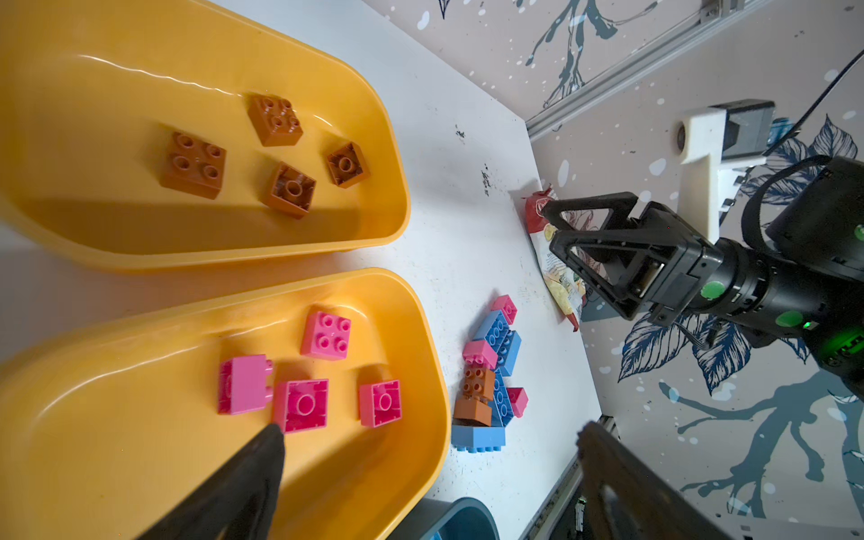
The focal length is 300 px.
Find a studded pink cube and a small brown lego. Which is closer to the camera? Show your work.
Studded pink cube: at (328, 329), depth ~ 24.8 cm
Small brown lego: at (196, 158), depth ~ 21.0 cm
Comparison: 21.0 < 24.8
Closer: small brown lego
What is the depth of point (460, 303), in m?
0.42
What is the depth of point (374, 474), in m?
0.25
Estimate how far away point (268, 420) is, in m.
0.22
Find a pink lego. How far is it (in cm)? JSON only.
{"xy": [244, 390], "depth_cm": 18.6}
